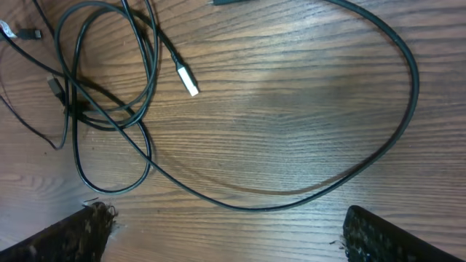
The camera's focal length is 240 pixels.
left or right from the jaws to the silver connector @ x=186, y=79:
Left.
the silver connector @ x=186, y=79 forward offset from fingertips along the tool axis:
6.0 inches.
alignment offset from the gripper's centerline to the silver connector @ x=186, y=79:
Left 1.7 inches, then up 0.8 inches.
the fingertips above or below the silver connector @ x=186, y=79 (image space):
Below.
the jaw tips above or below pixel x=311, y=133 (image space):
Below.
